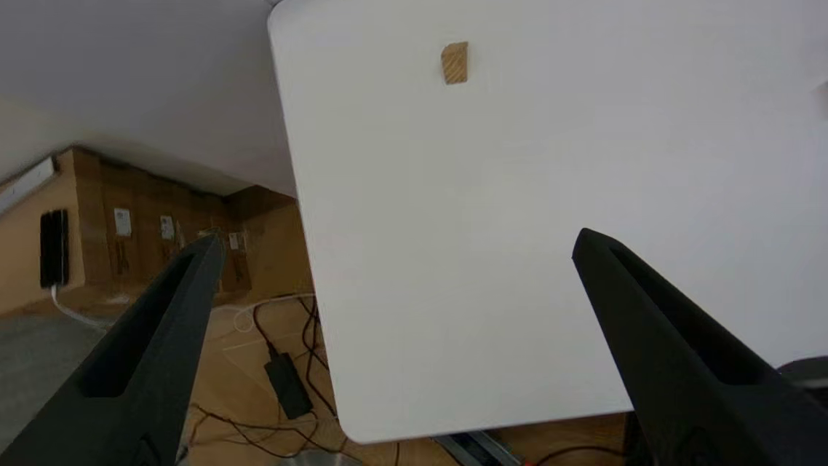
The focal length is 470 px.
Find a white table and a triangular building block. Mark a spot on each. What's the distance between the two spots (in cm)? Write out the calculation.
White table: pixel (478, 290), depth ≈ 50.9 cm
Triangular building block: pixel (455, 62), depth ≈ 52.4 cm
Offset in the image plane ≈ 25.5 cm
Depth offset = 52.4 − 50.9 = 1.5 cm
Straight-line distance = √(offset in the image plane² + depth offset²) = √(25.5² + 1.5²) = 25.5 cm
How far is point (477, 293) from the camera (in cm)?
50.9
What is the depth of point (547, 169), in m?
0.49
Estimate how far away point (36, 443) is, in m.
0.07
